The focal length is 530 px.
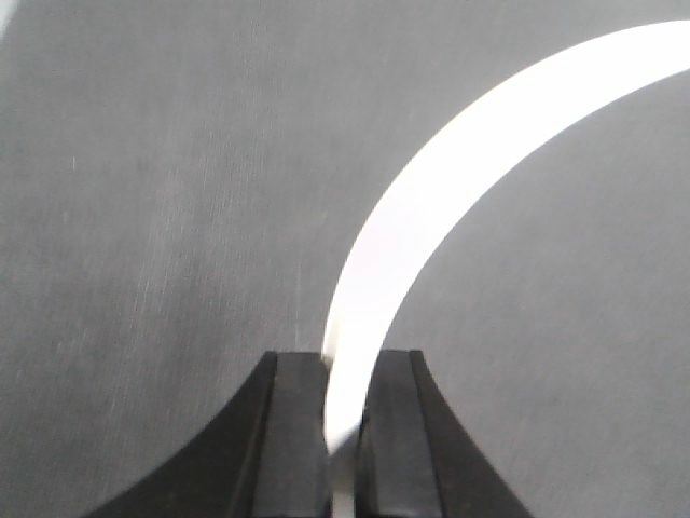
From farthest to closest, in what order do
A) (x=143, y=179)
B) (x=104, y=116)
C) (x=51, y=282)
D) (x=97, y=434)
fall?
(x=104, y=116) → (x=143, y=179) → (x=51, y=282) → (x=97, y=434)

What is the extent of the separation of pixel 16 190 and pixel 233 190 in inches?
5.64

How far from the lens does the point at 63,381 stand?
297 mm

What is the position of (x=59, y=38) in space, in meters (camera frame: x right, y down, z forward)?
(-0.227, -0.165, 0.449)

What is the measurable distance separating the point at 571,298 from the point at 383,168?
0.165 meters

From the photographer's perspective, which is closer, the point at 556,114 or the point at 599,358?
the point at 556,114

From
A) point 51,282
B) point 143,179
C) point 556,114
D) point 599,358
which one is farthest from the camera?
point 143,179

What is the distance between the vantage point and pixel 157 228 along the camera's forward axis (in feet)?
1.180

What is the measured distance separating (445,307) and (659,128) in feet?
0.971

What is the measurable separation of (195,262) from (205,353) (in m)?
0.063

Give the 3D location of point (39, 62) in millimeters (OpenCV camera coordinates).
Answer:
(-235, -139, 430)

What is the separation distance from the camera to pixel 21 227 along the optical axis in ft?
1.140

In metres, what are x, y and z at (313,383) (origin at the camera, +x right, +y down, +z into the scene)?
(-0.003, 0.026, 0.095)

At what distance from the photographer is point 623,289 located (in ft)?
1.260

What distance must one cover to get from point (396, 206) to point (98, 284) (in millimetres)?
286

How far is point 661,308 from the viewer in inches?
14.98

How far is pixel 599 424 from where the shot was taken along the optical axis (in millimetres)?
327

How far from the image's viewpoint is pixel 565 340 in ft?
1.164

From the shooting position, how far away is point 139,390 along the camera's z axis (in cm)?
30.1

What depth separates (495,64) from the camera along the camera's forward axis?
50.8 centimetres

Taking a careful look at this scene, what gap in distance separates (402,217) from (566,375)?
298 millimetres

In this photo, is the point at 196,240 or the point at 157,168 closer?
the point at 196,240
